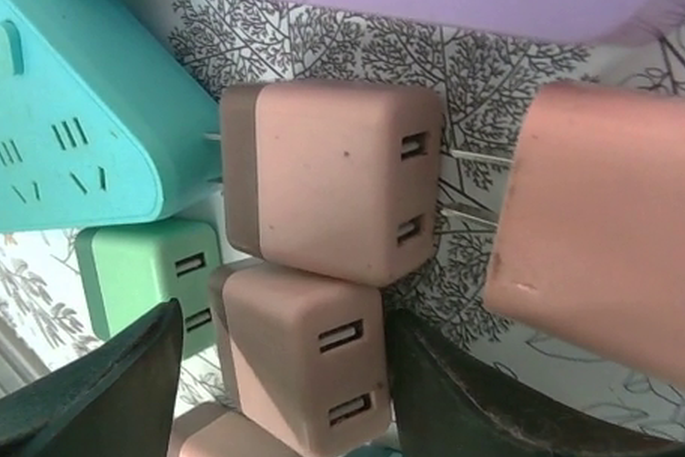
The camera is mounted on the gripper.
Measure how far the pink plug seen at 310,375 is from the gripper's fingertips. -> 0.8 inches
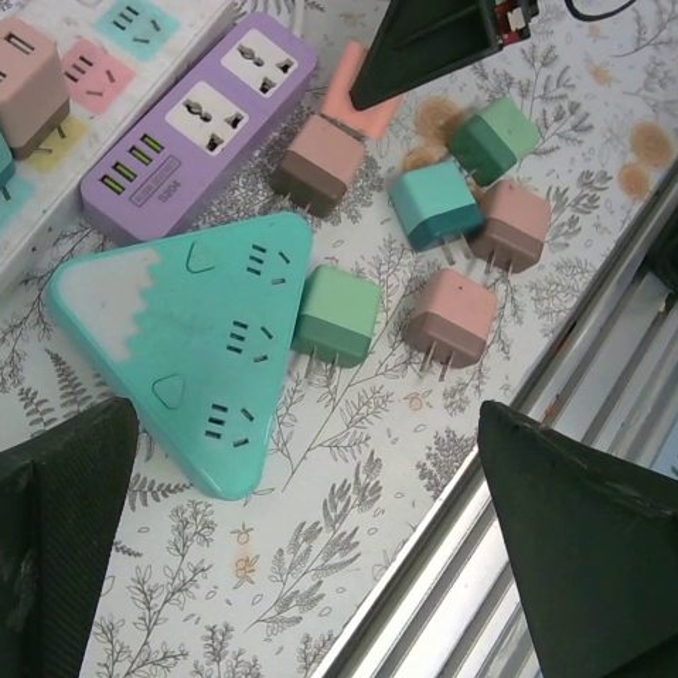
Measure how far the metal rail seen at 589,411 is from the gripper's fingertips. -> 11.0 inches
